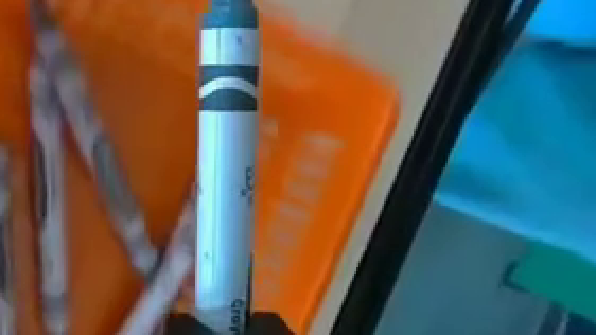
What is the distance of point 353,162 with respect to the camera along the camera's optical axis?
0.20 meters

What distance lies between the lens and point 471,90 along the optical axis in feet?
0.97

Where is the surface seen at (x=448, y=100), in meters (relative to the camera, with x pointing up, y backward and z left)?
(0.026, -0.291, -0.058)

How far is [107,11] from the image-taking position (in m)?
0.20

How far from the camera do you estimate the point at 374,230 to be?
28.3 cm

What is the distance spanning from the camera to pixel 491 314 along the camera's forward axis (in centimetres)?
159.1

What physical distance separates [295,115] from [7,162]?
0.09 meters

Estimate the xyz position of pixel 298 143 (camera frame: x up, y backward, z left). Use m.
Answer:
(0.007, -0.213, 0.001)

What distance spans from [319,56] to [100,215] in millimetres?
83

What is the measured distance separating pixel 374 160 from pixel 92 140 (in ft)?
0.27

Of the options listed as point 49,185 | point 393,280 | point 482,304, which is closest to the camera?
point 49,185

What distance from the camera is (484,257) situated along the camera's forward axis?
153.3 centimetres

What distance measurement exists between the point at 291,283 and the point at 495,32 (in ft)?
0.50

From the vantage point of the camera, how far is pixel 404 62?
27.5 cm

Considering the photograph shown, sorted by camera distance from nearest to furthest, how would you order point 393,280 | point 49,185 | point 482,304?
point 49,185
point 393,280
point 482,304

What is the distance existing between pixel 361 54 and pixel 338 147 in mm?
72

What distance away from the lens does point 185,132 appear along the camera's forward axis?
0.729ft

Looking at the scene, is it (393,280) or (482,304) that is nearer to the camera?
(393,280)

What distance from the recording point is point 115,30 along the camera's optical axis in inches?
7.93

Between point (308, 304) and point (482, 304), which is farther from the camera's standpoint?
point (482, 304)

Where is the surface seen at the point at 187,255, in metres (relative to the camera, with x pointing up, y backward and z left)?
(-0.029, -0.223, 0.036)

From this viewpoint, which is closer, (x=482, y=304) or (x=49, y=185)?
(x=49, y=185)
